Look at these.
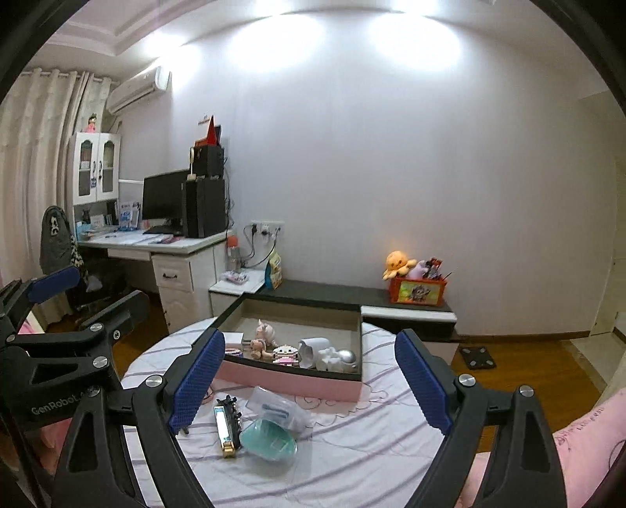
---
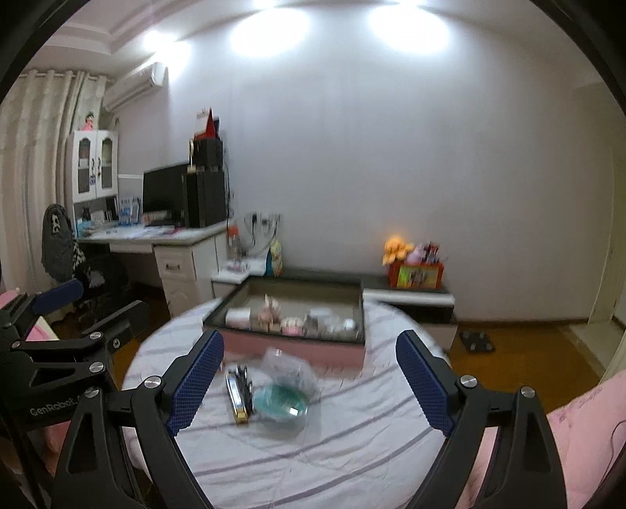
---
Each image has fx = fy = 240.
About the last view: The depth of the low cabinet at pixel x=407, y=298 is 124cm.
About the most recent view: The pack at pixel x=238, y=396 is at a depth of 28cm.
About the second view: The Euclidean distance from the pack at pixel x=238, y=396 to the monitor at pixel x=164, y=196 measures 173cm.
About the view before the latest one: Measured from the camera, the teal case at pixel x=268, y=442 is 22cm away.
